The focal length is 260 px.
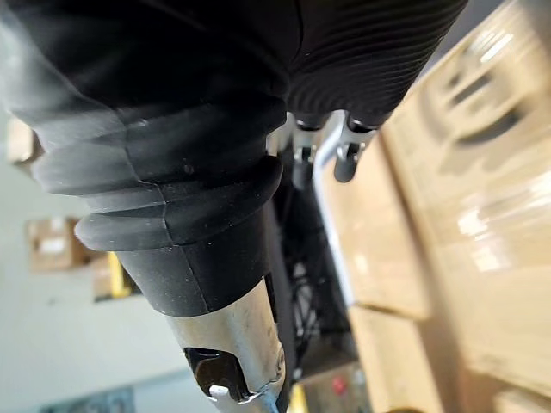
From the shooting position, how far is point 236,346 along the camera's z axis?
0.090 meters

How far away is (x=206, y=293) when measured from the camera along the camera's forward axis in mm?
76

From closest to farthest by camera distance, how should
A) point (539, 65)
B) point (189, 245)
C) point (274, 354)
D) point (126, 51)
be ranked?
1. point (126, 51)
2. point (189, 245)
3. point (274, 354)
4. point (539, 65)

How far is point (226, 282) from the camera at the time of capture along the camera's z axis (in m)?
0.076

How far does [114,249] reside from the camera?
6.4 centimetres

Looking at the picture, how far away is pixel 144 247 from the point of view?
63 mm

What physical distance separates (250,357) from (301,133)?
12.4 centimetres

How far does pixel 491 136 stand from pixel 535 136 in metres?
0.024

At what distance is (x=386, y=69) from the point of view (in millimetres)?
76

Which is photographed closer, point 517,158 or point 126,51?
point 126,51

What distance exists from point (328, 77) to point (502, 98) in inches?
6.42

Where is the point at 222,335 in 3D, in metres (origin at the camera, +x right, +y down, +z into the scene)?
(-0.015, 0.039, 0.086)

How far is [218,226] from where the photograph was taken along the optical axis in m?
0.063

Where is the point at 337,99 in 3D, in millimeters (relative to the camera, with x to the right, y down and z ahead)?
(25, -43, 95)

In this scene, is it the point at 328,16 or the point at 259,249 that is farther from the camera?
the point at 259,249

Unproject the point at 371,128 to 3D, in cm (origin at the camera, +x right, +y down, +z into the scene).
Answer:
(5.0, -4.3, 12.6)

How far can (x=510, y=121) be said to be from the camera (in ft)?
0.545

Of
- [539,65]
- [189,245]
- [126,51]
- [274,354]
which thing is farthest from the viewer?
[539,65]

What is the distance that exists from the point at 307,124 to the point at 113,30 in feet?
0.398

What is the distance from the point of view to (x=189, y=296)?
0.247ft

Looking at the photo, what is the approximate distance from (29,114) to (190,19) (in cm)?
3.5

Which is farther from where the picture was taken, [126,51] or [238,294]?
[238,294]

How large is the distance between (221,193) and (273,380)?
3.39 inches
